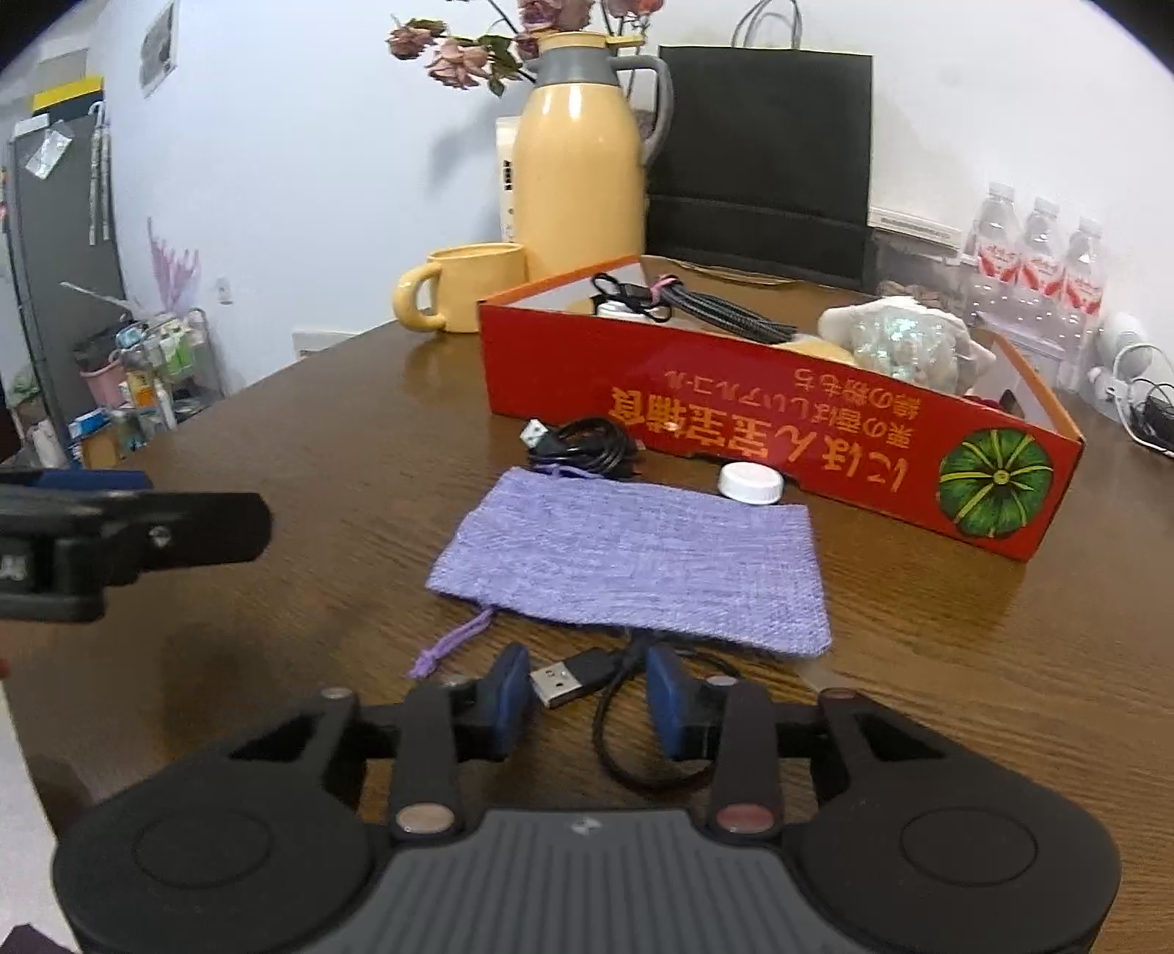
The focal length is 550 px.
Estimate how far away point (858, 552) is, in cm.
21.9
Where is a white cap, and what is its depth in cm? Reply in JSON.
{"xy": [743, 481], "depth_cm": 24.1}
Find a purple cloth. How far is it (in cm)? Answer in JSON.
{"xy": [548, 548], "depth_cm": 21.4}
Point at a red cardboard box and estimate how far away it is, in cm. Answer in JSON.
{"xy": [960, 468], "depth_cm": 20.7}
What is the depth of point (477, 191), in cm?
76.3
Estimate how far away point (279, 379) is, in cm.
42.2
